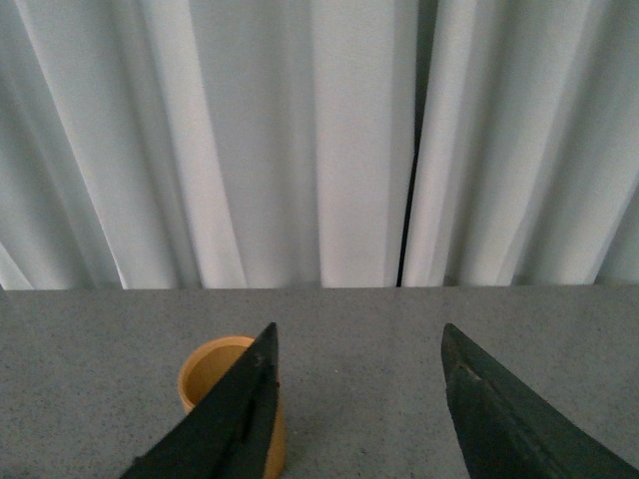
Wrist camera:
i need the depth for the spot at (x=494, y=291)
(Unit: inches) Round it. That's 24 inches.
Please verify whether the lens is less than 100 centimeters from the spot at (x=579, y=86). yep
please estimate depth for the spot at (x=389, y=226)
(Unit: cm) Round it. 56 centimeters from the camera.
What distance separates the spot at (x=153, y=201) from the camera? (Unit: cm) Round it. Approximately 56 centimeters.
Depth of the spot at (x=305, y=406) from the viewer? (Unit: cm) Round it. Depth: 44 centimeters.
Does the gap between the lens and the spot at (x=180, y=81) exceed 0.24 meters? yep
